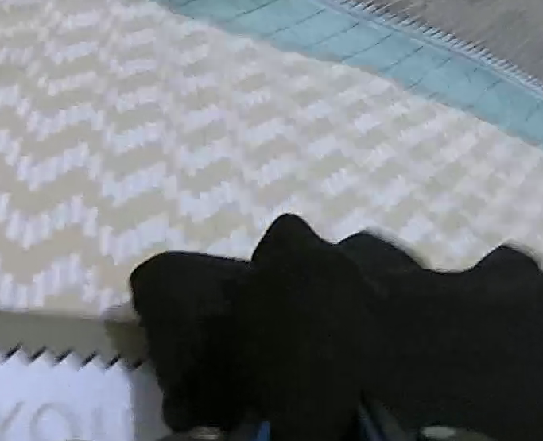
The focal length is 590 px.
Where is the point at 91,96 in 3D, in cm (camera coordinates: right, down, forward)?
(-9.6, -6.7, 30.1)

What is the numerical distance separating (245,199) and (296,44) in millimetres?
197

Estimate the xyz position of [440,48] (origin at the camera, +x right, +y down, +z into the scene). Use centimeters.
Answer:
(16.2, -16.9, 54.2)

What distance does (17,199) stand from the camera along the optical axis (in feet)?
0.777

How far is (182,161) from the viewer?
30.5cm

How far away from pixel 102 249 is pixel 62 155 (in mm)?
56

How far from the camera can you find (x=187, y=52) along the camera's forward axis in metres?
0.376

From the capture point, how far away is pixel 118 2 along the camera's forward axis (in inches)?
14.59

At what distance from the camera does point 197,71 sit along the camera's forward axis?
0.368 metres

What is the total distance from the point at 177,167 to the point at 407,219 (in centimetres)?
14.6

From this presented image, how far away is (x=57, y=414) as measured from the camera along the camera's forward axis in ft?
0.609

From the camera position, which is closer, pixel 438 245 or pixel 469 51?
pixel 438 245

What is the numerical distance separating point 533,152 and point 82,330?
482mm

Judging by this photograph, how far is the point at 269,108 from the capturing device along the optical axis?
0.376 metres

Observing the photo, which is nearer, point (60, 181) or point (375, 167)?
point (60, 181)

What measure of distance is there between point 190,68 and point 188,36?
1.59 inches

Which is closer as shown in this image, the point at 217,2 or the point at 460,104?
the point at 217,2

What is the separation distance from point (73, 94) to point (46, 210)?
0.082m

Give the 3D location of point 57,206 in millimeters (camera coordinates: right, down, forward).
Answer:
(-93, -7, 245)

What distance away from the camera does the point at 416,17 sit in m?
0.540

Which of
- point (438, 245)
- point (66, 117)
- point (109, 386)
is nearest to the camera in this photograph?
point (109, 386)

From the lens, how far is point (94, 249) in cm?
24.2

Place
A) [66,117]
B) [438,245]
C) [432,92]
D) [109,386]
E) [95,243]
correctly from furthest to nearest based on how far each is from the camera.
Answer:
[432,92]
[438,245]
[66,117]
[95,243]
[109,386]
